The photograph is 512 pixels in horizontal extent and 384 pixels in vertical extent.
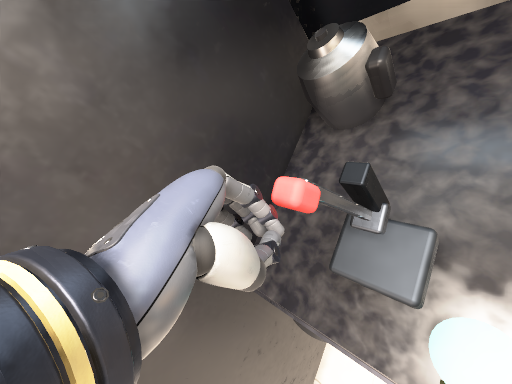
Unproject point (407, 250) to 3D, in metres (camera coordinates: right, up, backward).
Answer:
(0.267, -0.103, -0.386)

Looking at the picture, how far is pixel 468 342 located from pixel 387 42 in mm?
820

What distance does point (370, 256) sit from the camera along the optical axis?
417mm

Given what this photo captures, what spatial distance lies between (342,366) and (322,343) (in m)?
0.138

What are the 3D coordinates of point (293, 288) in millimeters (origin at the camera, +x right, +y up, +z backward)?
(95, -244, -555)

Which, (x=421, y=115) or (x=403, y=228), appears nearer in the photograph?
(x=403, y=228)

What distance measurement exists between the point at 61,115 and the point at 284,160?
22.04 inches

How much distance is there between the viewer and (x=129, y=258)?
73mm

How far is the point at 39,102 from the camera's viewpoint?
0.324 m

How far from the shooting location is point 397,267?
38.4cm

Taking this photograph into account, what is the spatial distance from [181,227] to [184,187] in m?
0.028

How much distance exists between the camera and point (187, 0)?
17.56 inches

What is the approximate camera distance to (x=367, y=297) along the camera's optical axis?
452 millimetres

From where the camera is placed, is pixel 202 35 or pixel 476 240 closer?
pixel 476 240

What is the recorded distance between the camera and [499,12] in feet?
1.755

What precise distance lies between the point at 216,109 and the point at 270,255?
18.14 inches

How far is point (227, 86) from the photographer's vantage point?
0.540m

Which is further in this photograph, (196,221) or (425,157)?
(425,157)

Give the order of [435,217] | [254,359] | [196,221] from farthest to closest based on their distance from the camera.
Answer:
[254,359]
[435,217]
[196,221]

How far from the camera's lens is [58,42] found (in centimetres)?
32.8

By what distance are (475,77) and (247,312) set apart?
0.876 metres

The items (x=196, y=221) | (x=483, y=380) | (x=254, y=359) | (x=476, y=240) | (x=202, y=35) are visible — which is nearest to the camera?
(x=196, y=221)

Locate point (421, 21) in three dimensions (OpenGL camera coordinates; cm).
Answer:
(65.9, 67.8, -87.2)
